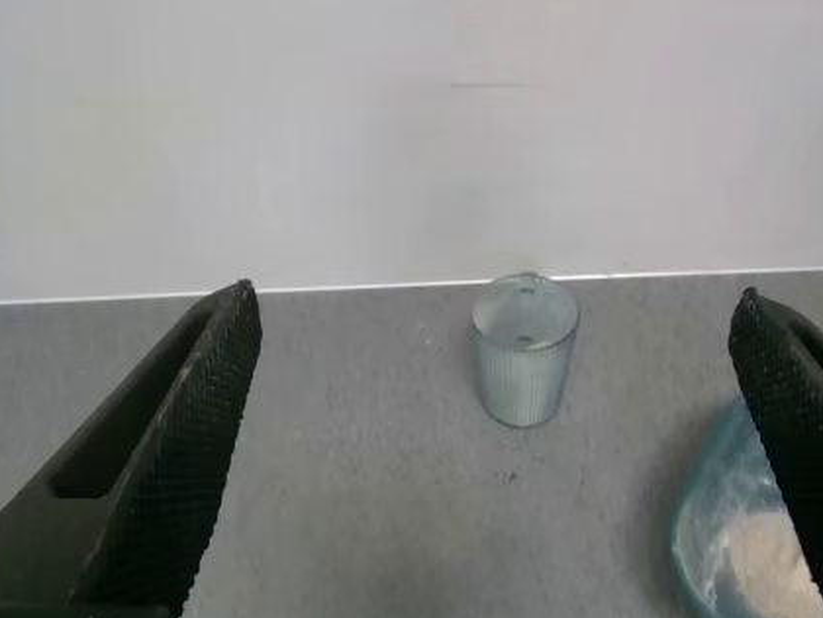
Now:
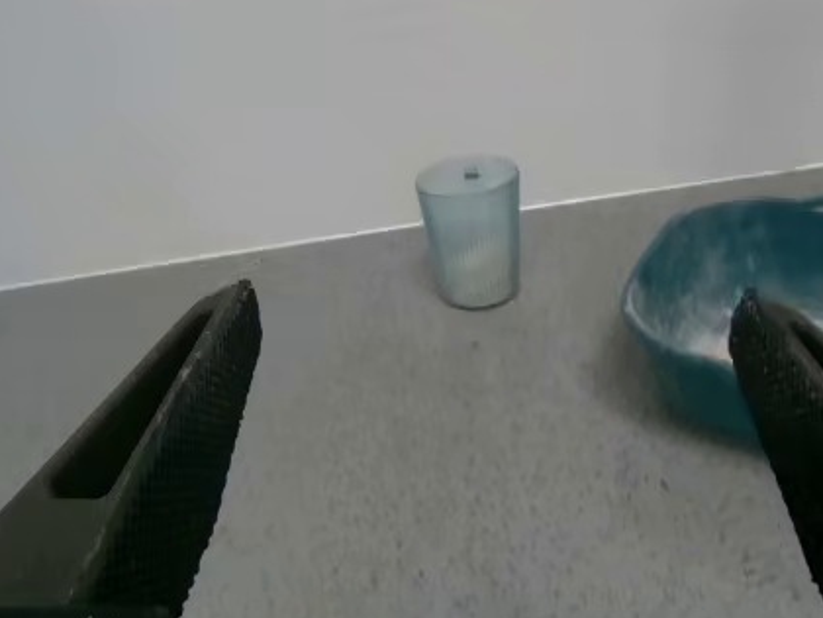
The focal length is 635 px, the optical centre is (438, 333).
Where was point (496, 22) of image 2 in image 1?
[572, 103]
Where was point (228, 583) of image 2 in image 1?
out of view
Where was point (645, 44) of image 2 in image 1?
[731, 138]
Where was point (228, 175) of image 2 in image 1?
[266, 220]
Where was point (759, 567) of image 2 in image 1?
out of view
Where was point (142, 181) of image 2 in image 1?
[174, 218]
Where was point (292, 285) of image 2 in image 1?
[330, 351]
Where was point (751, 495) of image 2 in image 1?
out of view
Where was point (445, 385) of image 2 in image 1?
[482, 528]
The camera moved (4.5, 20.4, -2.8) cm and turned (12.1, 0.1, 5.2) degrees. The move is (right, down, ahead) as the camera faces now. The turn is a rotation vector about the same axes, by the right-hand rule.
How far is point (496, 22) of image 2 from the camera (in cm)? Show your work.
Match in image 1: (572, 103)
Lens distortion: small
Without the rotation = (572, 103) rotated by (-12.1, -0.1, -5.2) degrees = (549, 235)
Parallax in y = 235 - 22 = 213 px
Pixels from centre = 235 - 333 = -98 px
Depth = (focal length * move down - pixels from centre * move ahead) / parallax = (635 * 20.4 - (-98) * (-2.8)) / 213 = (12954 - 274.4) / 213 = 12679.6 / 213 = 59.5 cm
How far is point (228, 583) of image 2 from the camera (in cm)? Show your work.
Match in image 1: out of view, so can't triangulate
Depth by eye ~ 35.2 cm
